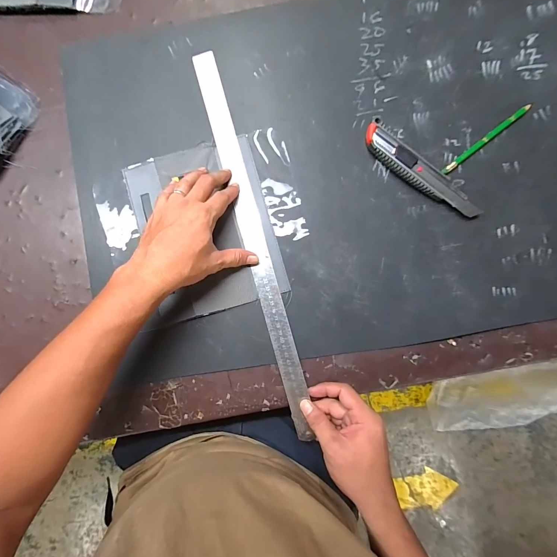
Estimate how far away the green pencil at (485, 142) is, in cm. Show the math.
Opposite edges: (442, 173), (531, 103)
Physical size across the line of sight ≈ 14.4 cm
Size in pixels = √((531 − 442)² + (173 − 103)²) = 113 px
Focal length ≈ 290 px
Distance from the camera = focal length × physical size ÷ size in pixels = 290 × 14.4 ÷ 113 = 37.0 cm
